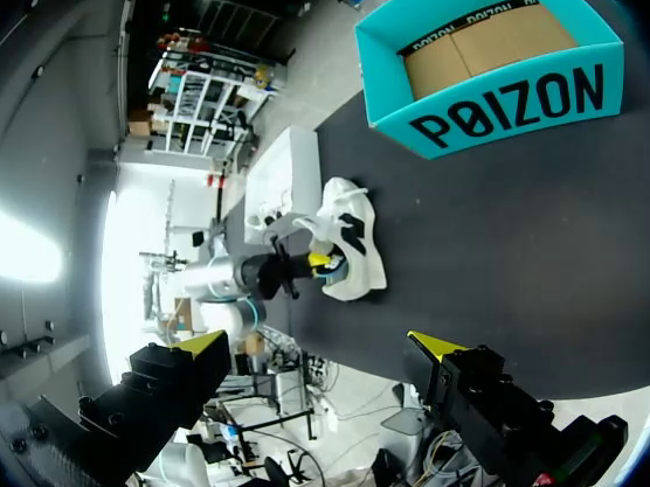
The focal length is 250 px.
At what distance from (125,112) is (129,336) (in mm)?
4345

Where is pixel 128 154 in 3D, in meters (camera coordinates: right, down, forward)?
(-4.160, -1.923, 3.773)

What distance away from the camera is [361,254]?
1.581 ft

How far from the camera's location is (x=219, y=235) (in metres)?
1.601

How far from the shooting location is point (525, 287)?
0.877ft

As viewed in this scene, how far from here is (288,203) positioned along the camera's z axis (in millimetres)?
822

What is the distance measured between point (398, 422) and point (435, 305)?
3.086 ft

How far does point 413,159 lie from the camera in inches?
17.64

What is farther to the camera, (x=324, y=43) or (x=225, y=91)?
(x=225, y=91)

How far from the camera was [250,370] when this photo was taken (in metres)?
2.265

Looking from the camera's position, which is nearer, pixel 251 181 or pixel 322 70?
pixel 251 181

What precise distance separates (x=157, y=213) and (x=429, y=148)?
520.8 cm

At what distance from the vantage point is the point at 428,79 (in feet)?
1.283

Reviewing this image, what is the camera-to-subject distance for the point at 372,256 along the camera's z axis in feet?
1.613

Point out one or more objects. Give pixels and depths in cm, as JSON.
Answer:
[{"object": "shoe", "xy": [351, 245], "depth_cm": 47.6}]

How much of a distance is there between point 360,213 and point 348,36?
2458mm

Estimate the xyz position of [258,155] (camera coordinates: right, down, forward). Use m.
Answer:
(-0.974, -1.307, 3.431)

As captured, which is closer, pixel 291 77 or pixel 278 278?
pixel 278 278
